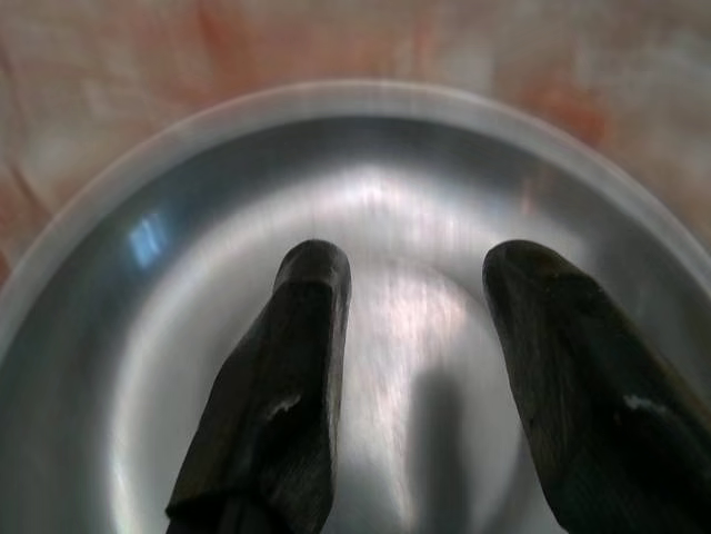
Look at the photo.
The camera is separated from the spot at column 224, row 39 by 20.9 cm.
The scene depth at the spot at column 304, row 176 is 15.8 cm.
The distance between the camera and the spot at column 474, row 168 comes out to 15.7 cm.
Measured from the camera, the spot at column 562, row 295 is 7.1 cm away.
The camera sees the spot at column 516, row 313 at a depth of 8.2 cm.
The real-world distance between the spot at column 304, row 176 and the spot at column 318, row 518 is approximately 11.5 cm.
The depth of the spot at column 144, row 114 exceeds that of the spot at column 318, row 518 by 11.2 cm.
